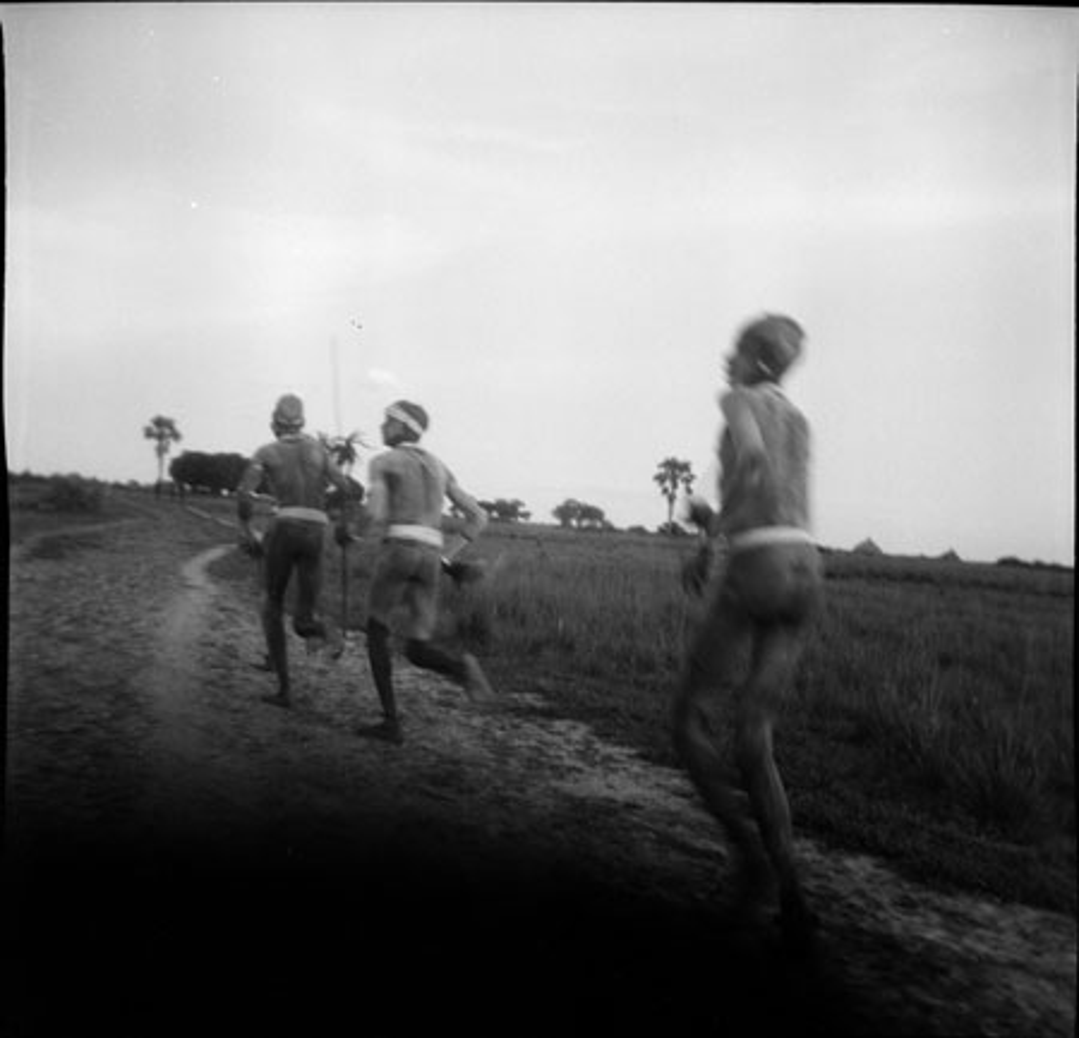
| the running man at (x=756, y=617) overall length | 176 centimetres |
| distance from the running man at (x=756, y=617) to the waist cloth at (x=768, y=538) | 25 centimetres |
